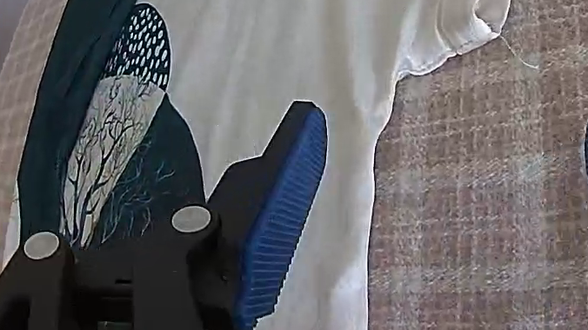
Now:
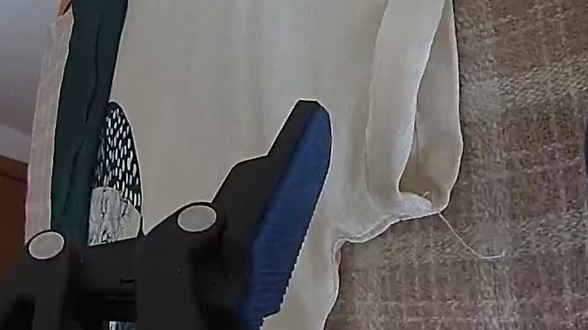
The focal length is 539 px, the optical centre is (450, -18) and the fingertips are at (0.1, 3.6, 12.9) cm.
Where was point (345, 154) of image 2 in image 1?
[418, 11]
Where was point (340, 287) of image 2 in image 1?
[392, 113]
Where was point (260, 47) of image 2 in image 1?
out of view
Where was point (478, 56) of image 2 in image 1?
out of view
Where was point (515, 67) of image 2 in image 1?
out of view
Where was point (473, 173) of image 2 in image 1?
[514, 24]
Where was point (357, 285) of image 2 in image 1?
[406, 113]
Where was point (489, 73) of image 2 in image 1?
out of view
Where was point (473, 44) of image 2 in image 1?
out of view
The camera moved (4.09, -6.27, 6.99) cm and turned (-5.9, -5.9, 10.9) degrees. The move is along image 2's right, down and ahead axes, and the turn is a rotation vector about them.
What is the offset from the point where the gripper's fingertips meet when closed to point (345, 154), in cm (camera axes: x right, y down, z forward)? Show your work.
Same point in image 1: (418, 11)
Lens distortion: small
With the camera's turn undone = (418, 11) rotated by (5.9, 5.9, -10.9) degrees = (474, -44)
Shift in y = -44 - 154 = -198 px
Pixels from centre = -44 - (-18) = -26 px
Depth = (focal length * move down - pixels from centre * move ahead) / shift = (539 * (-6.27) - (-26) * 6.99) / (-198) = (-3379.53 - (-181.74)) / (-198) = -3197.79 / (-198) = 16.2 cm
Right of the camera: about -3.3 cm
Down from the camera: about 5.5 cm
Offset = (right, down, depth) - fingertips = (-3.3, 5.5, 16.2) - (0.1, 3.6, 12.9) = (-3.4, 1.9, 3.3) cm
Between the fingers? no
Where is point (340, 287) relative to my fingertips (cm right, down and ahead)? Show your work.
Same point in image 1: (392, 113)
Lens distortion: too large to triangulate
Depth: about 14.9 cm
Right of the camera: about -3.5 cm
Down from the camera: about 9.7 cm
Offset = (right, down, depth) - fingertips = (-3.5, 9.7, 14.9) - (0.1, 3.6, 12.9) = (-3.6, 6.1, 2.0) cm
Between the fingers? no
